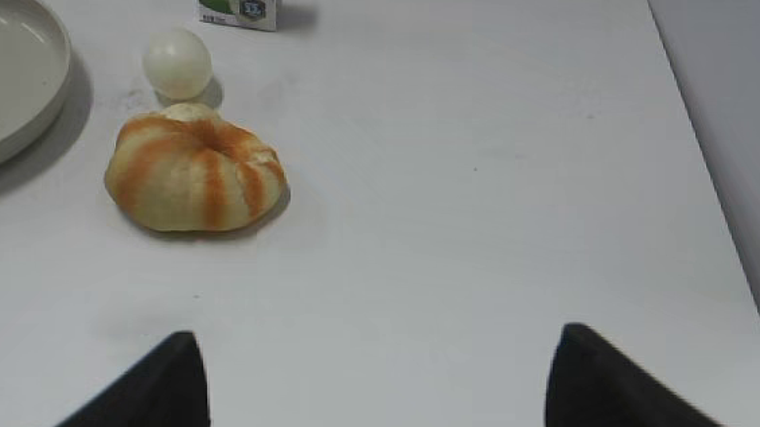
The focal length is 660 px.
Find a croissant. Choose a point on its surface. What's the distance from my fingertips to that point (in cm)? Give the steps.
Where the fingertips would meet: pixel (382, 383), depth: about 12.1 cm
Croissant: pixel (187, 171), depth: about 38.9 cm
Ahead = object depth - fingertip depth = 38.9 - 12.1 = 26.8 cm
Right of the fingertips: about -11.7 cm
Down from the fingertips: about -6.8 cm
Total distance = sqrt(ahead^2 + right^2 + down^2) = sqrt(26.8^2 + (-11.7)^2 + (-6.8)^2) = 30.0 cm
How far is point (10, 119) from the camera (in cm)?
44.0
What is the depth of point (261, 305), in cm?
39.2
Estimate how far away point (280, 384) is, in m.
0.36
